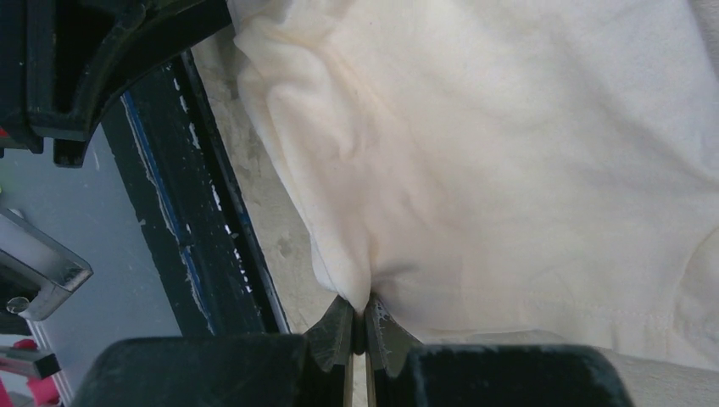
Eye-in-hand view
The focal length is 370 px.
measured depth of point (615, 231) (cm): 14.2
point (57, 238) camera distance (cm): 42.9
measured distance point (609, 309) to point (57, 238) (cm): 54.2
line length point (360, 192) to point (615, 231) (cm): 10.5
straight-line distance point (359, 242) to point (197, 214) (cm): 17.2
